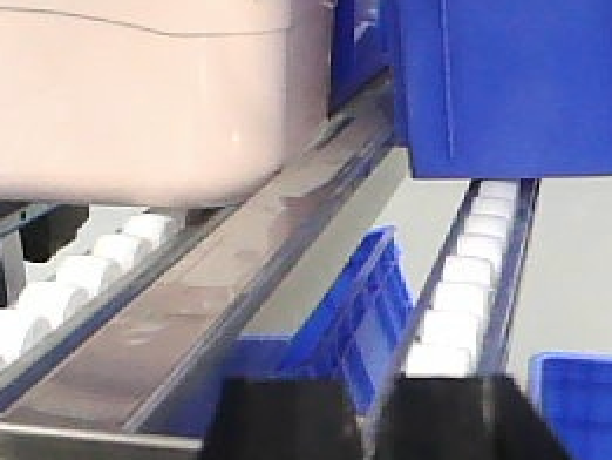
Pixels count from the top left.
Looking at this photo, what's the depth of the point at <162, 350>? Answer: 15 in.
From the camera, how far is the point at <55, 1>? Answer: 23 in.
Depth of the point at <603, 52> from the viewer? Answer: 25 in.
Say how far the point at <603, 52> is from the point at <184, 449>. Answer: 16 in.
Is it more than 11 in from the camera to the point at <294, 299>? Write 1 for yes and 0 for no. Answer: 1
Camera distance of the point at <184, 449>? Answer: 12 in.
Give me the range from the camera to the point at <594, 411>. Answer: 61 in.
